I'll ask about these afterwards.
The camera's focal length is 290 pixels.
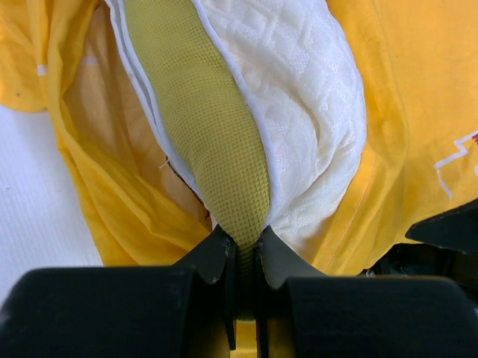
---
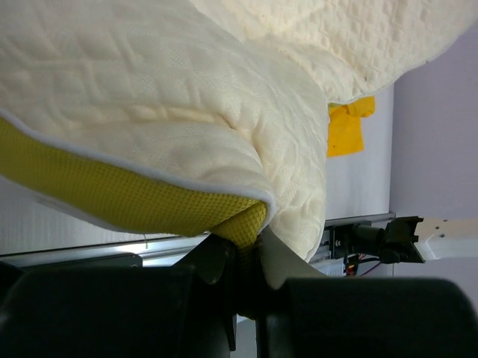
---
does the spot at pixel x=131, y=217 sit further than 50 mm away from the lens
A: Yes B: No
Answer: A
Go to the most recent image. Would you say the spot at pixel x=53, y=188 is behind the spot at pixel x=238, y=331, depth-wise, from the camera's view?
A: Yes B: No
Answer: B
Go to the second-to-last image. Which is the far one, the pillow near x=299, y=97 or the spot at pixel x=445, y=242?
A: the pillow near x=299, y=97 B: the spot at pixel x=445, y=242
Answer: B
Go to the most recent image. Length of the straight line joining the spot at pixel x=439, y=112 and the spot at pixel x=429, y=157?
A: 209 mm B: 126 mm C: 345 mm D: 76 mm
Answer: B
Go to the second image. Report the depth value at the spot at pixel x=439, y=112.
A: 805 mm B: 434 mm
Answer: A
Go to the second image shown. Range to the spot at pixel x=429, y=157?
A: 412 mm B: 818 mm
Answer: B
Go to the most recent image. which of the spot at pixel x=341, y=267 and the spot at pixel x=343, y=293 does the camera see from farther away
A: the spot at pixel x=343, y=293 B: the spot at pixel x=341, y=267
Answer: B
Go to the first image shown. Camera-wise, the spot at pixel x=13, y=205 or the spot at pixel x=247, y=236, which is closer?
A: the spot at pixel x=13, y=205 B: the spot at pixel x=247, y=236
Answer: B
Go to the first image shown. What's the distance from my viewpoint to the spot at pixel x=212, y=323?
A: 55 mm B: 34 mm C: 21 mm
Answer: A
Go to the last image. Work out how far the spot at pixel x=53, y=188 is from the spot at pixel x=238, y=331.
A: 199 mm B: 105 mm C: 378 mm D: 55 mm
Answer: C
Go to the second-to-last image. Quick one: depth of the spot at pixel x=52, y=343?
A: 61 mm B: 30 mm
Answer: B
